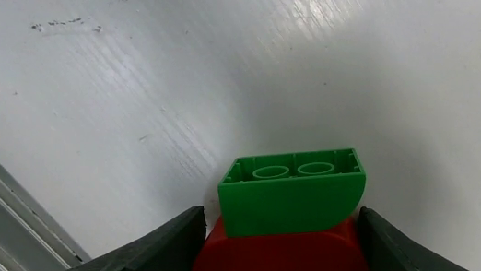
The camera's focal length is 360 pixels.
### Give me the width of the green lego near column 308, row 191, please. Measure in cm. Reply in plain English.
The real-world width of the green lego near column 308, row 191 is close to 4.4 cm.

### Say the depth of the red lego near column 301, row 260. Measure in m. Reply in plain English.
Looking through the camera, the red lego near column 301, row 260 is about 0.114 m away.

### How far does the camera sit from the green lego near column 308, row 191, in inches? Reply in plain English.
Along the camera's viewing axis, the green lego near column 308, row 191 is 4.3 in out.

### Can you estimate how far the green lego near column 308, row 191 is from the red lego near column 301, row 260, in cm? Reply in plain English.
The vector from the red lego near column 301, row 260 to the green lego near column 308, row 191 has a length of 2.3 cm.

